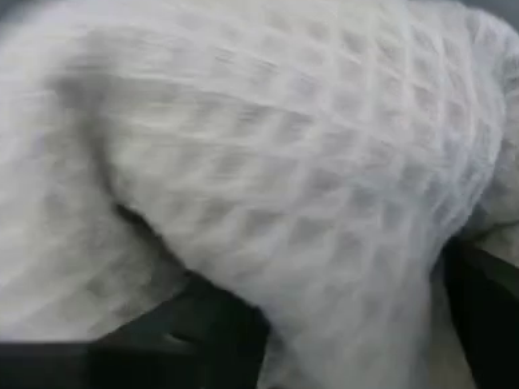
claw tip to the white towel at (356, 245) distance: 37 mm.
